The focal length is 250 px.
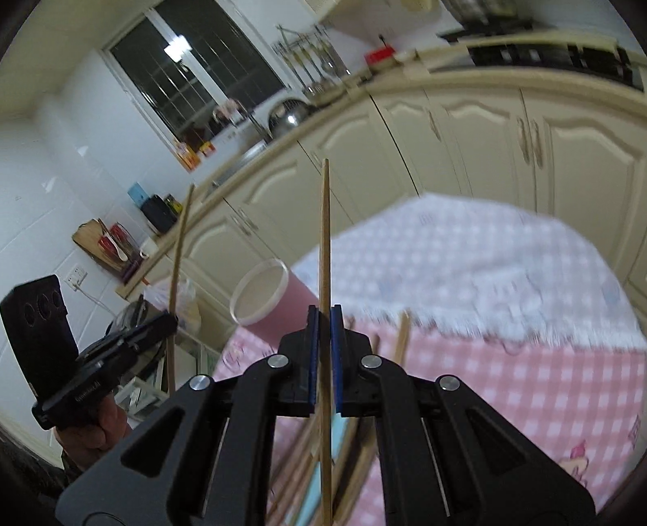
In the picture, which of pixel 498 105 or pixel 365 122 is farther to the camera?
pixel 365 122

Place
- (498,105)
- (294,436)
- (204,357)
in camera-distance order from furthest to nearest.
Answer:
(204,357) → (498,105) → (294,436)

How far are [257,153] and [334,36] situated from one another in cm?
106.9

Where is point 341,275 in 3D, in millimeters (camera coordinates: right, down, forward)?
(27, 18, 369)

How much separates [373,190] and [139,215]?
150.5 centimetres

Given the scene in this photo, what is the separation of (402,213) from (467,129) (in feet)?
1.904

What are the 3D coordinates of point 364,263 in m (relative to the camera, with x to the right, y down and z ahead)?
(0.059, 0.000, 0.358)

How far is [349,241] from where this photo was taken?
0.410 metres

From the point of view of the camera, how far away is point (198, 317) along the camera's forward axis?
4.050 feet

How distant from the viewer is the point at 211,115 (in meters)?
1.369

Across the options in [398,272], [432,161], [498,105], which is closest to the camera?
[398,272]

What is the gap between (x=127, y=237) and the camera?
1223mm

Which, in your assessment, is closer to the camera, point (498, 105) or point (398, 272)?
point (398, 272)

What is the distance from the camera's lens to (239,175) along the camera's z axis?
1.047 metres

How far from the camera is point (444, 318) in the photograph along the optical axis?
0.233m

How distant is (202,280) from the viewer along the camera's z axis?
1238mm

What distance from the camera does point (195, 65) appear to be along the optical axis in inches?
44.48

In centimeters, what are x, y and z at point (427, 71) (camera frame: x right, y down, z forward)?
(39.5, -72.2, 68.9)

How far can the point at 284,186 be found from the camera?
1136mm

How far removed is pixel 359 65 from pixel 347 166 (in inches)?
37.45

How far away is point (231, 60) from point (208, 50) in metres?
0.196

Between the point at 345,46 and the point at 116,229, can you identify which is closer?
the point at 116,229

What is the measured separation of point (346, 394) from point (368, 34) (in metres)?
2.063
